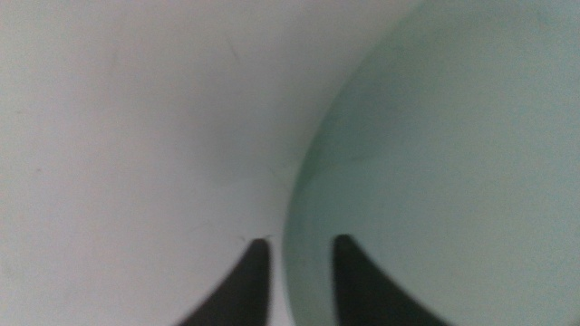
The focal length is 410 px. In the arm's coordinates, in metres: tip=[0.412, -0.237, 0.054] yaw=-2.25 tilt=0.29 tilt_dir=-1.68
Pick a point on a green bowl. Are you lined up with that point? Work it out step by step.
Green bowl: pixel (453, 155)
Going straight down, the gripper lands at: (281, 223)
Gap right in the image: about 0.070 m
Gap up in the image: about 0.020 m
Image right, in the arm's axes = (cos(yaw), sin(yaw)) = (cos(-2.25), sin(-2.25)) = (-0.628, -0.778)
Image up, in the arm's axes = (-sin(yaw), cos(yaw)) = (0.778, -0.628)
Move = gap right * image right + gap up * image up = 0.070 * (-0.628, -0.778) + 0.020 * (0.778, -0.628) = (-0.028, -0.067) m
New position = tip + move = (0.412, -0.237) + (-0.028, -0.067) = (0.384, -0.304) m
Length of the move = sqrt((-0.028)^2 + (-0.067)^2) = 0.073 m
Lined up (within 0.02 m)? 0.073 >= 0.02, so no
